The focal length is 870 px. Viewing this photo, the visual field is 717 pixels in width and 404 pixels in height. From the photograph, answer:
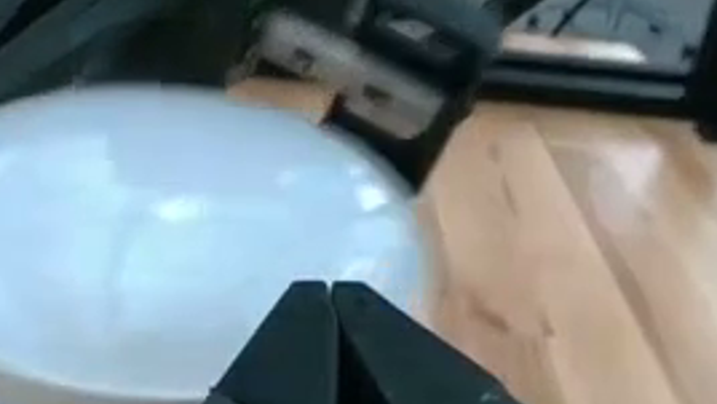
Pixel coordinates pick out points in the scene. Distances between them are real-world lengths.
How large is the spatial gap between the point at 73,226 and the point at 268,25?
3.64 inches

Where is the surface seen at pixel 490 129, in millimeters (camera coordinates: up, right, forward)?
(50, 89, 615)

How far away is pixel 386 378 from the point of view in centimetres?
7.9

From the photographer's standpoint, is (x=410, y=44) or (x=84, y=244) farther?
(x=410, y=44)

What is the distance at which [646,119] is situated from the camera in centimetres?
66.6

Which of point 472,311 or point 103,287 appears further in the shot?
point 472,311

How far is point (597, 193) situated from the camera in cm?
54.8

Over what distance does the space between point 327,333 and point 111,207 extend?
0.07m

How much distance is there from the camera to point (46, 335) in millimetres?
128

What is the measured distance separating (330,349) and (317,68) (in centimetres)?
14.3

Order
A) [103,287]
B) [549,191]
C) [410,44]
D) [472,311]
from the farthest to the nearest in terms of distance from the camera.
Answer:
[549,191]
[472,311]
[410,44]
[103,287]

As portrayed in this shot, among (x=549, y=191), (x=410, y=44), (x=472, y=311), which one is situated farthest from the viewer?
(x=549, y=191)

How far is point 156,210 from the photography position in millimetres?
146

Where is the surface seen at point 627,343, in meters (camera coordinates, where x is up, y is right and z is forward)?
(-0.065, 0.121, 0.415)

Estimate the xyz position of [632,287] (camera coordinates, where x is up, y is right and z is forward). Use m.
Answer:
(-0.043, 0.136, 0.459)

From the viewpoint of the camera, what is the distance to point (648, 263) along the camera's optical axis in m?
0.48

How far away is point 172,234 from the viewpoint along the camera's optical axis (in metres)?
0.14

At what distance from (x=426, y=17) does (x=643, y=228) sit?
1.143 ft

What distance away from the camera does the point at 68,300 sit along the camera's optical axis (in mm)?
132

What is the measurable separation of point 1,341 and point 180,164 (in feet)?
0.15

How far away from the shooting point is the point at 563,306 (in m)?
0.43

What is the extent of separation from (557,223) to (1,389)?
0.42 m
